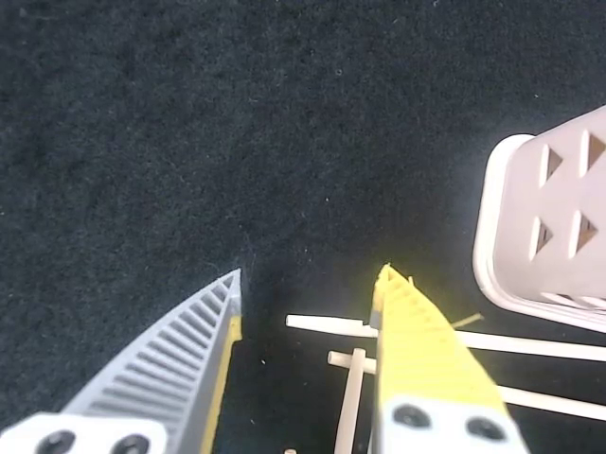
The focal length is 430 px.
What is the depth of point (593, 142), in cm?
13.2
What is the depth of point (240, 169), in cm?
15.7
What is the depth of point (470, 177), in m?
0.176
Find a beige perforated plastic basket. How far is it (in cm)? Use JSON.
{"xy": [540, 251], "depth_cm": 14.2}
